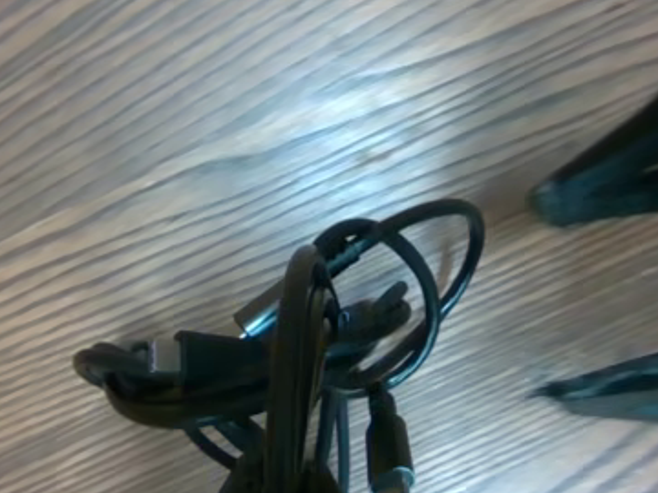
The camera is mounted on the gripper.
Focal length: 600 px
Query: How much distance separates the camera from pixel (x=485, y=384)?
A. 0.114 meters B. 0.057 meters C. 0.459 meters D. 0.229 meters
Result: D
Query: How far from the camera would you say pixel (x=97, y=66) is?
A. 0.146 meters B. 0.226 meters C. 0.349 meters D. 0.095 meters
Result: B
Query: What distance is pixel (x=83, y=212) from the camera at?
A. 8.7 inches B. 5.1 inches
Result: A
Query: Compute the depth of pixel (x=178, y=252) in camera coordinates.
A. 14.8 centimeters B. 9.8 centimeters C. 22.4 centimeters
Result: C
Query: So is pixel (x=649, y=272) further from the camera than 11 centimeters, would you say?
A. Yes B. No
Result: A
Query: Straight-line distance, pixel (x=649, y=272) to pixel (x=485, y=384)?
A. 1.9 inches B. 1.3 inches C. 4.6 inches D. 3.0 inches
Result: D
